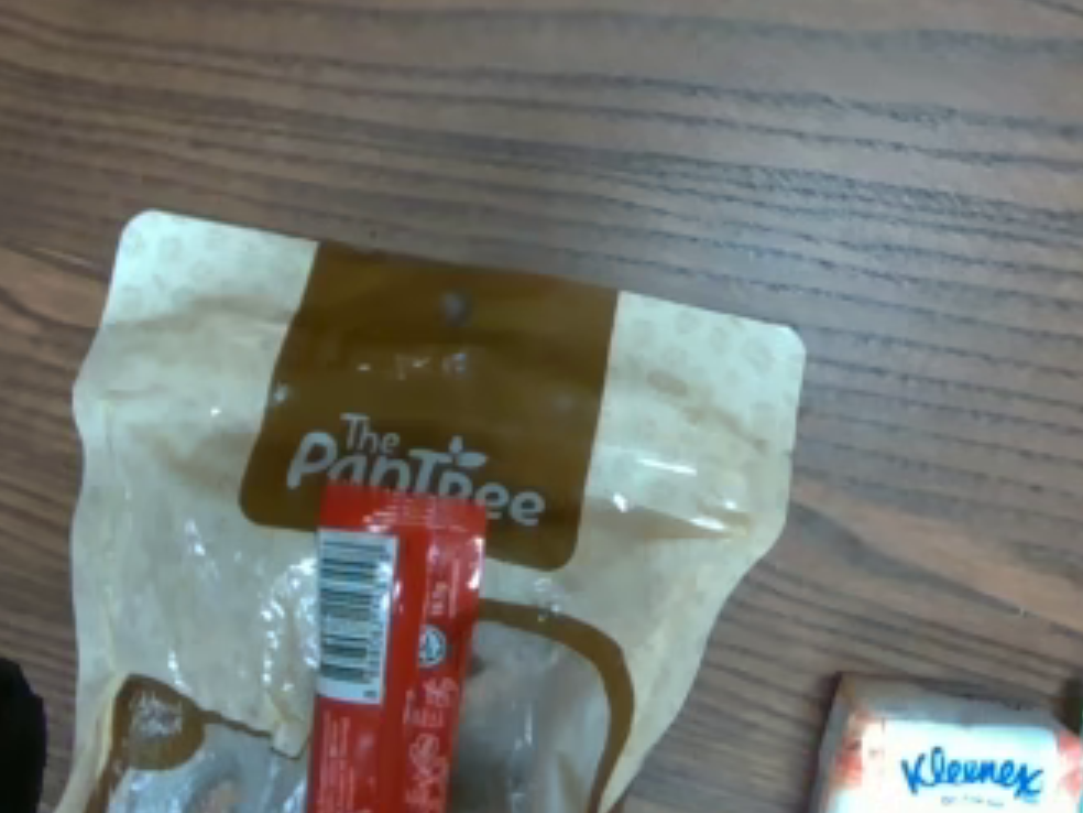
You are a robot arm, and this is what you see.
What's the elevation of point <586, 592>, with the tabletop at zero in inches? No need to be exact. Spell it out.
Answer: One inch
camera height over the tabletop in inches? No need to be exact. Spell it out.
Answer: Ten inches
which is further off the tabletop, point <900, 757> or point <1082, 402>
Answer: Point <900, 757>
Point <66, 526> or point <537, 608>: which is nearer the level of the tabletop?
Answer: Point <66, 526>
